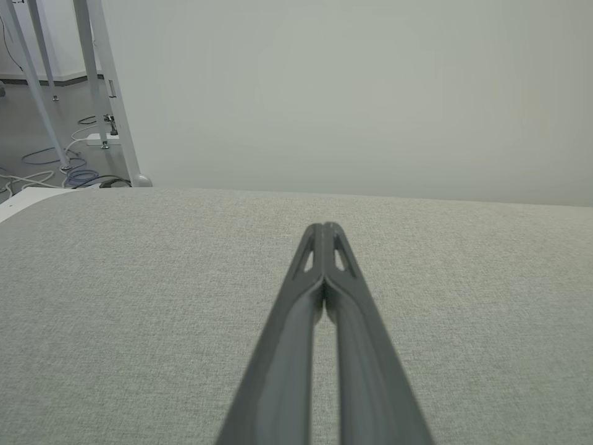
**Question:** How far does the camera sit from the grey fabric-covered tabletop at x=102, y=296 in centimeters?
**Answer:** Approximately 27.6 centimetres.

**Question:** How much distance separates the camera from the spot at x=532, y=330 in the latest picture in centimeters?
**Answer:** About 25.5 centimetres from the camera.

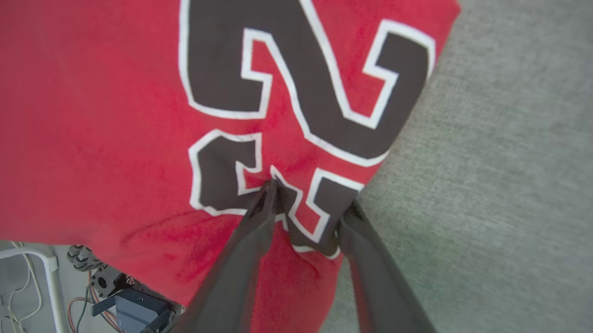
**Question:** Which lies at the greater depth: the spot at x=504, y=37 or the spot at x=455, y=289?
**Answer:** The spot at x=455, y=289 is the farther one.

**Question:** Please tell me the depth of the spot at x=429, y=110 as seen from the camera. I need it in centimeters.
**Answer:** 7.6 centimetres from the camera.

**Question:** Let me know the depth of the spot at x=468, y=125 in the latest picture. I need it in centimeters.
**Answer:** That's 7.4 centimetres.

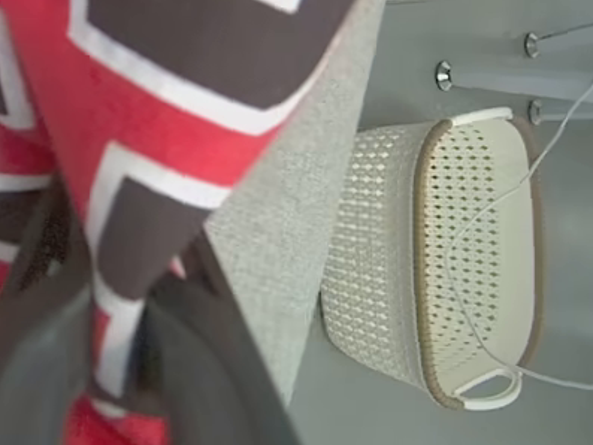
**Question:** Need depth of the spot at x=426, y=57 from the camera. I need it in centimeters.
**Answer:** The spot at x=426, y=57 sits about 117.9 centimetres away.

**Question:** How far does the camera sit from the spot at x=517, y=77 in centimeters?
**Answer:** About 130.8 centimetres from the camera.

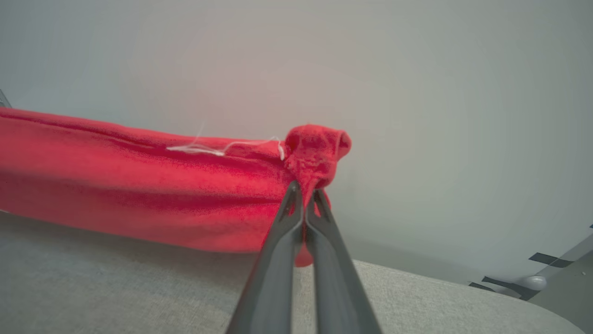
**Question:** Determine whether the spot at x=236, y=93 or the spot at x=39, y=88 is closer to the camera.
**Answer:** The spot at x=236, y=93, I think.

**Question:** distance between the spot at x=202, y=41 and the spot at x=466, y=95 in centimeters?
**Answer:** Somewhere around 33.1 centimetres.

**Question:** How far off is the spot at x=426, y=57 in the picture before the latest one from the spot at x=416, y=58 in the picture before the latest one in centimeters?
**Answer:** I get 3.0 centimetres.

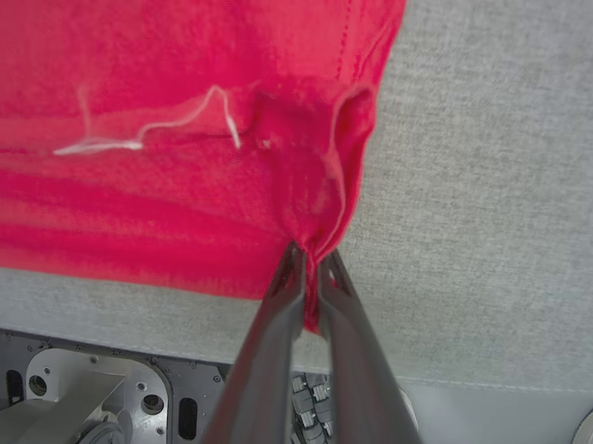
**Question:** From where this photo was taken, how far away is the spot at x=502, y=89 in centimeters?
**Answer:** It's 9.3 centimetres away.

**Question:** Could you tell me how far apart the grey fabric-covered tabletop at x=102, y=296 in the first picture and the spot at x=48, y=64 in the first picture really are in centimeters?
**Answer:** 275.0 centimetres

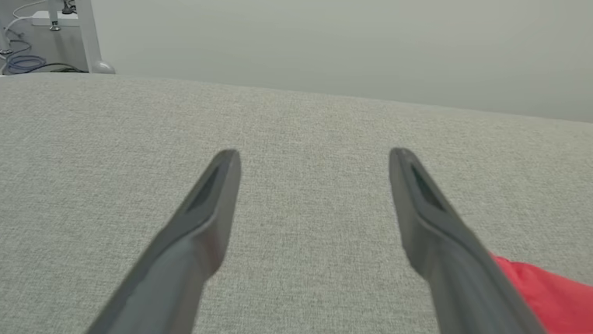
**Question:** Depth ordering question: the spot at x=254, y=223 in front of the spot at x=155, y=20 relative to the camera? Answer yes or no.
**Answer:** Yes.

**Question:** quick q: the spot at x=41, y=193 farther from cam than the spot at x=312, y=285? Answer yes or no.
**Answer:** Yes.

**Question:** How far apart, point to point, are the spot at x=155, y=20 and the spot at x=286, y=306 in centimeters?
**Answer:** About 59.0 centimetres.

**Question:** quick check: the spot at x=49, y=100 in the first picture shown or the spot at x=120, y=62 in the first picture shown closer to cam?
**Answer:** The spot at x=120, y=62 in the first picture shown sits closer.

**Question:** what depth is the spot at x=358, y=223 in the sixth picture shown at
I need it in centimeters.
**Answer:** The depth is 27.0 centimetres.

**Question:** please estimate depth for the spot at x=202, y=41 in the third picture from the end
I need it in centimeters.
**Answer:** That's 29.4 centimetres.

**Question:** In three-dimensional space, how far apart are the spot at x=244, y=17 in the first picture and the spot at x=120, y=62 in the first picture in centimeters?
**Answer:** Close to 27.0 centimetres.

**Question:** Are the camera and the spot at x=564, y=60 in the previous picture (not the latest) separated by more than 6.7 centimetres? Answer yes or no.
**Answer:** Yes.

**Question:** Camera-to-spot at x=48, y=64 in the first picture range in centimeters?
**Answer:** Approximately 214.6 centimetres.

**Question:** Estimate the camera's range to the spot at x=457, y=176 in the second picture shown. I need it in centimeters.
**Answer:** Close to 7.9 centimetres.

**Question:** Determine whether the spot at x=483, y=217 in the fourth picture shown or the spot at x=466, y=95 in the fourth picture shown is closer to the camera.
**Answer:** I'd say the spot at x=466, y=95 in the fourth picture shown.

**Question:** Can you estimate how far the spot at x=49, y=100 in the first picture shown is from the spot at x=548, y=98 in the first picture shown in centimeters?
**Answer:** They're about 281.4 centimetres apart.

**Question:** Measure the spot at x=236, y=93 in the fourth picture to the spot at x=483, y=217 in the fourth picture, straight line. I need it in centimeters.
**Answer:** About 42.0 centimetres.

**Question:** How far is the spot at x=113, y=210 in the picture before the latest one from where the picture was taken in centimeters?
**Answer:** It's about 10.3 centimetres away.

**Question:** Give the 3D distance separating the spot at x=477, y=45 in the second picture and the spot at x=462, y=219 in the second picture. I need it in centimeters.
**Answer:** That's roughly 5.9 centimetres.

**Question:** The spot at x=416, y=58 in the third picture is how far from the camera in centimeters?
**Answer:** Roughly 115.6 centimetres.

